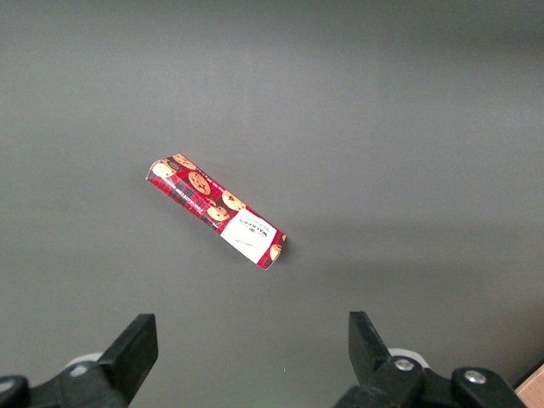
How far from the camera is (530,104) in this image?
53.6 cm

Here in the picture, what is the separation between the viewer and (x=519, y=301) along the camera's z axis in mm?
609

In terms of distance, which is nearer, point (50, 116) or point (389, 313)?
point (50, 116)

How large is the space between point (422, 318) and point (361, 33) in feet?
1.679

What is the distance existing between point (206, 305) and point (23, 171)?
388 mm

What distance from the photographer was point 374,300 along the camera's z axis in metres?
0.612

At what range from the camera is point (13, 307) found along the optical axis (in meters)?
0.607

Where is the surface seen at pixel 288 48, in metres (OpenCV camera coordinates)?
(0.022, -0.251, 0.516)

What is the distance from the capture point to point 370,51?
1.691 ft

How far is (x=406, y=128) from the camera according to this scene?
542 mm

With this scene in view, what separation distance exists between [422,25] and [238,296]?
543 mm

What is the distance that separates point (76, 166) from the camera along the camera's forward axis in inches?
21.75

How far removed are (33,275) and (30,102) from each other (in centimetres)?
30.3

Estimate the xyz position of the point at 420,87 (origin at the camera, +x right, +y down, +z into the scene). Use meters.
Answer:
(0.235, -0.194, 0.527)

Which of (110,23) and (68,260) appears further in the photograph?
(68,260)

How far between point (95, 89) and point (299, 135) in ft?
1.109

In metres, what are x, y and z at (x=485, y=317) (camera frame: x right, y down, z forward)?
(0.398, 0.205, 0.616)

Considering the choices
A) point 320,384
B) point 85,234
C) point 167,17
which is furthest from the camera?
point 320,384

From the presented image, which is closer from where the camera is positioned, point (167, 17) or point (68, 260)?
point (167, 17)

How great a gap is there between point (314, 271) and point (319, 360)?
18.8 cm

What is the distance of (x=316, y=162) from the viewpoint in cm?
55.5

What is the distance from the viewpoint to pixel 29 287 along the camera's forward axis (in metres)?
0.599

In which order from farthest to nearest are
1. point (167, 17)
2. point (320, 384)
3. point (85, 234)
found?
point (320, 384) → point (85, 234) → point (167, 17)
